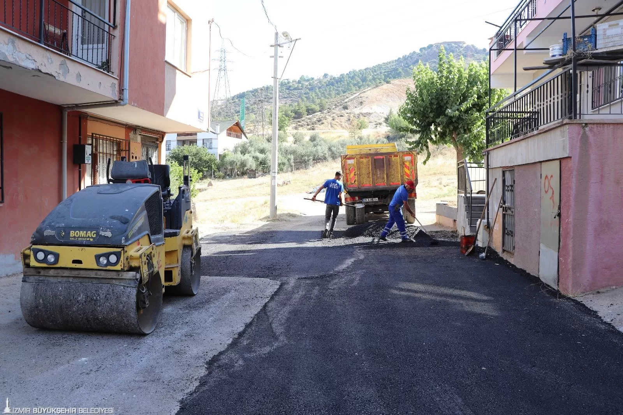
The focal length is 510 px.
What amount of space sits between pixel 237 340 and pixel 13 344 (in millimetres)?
2192

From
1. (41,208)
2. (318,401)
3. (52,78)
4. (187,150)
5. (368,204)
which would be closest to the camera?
(318,401)

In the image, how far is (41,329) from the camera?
5.41 metres

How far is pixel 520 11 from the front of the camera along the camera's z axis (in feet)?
41.6

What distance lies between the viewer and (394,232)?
15.1 meters

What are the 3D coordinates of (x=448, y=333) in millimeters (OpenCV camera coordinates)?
(1500, 1381, 5547)

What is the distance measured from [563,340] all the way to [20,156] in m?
8.94

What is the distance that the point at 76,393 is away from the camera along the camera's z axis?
12.9 ft

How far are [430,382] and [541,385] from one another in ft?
2.99

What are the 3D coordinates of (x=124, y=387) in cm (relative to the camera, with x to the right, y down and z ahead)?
(-150, 145, 407)

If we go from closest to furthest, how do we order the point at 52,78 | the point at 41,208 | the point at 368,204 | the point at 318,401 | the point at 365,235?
the point at 318,401
the point at 52,78
the point at 41,208
the point at 365,235
the point at 368,204

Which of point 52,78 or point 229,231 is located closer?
point 52,78

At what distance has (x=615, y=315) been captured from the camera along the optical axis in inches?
237

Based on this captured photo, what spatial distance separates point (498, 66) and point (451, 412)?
15.8 metres

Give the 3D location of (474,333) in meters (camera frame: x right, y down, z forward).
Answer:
(1.79, 1.38, 5.57)

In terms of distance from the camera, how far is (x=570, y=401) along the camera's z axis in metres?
3.87

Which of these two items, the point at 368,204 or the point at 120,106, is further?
the point at 368,204

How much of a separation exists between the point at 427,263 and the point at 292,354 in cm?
568

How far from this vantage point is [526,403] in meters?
3.82

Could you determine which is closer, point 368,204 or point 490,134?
point 490,134

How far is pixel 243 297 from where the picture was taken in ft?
24.0

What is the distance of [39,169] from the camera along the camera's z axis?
31.3 feet

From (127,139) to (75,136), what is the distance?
243 cm
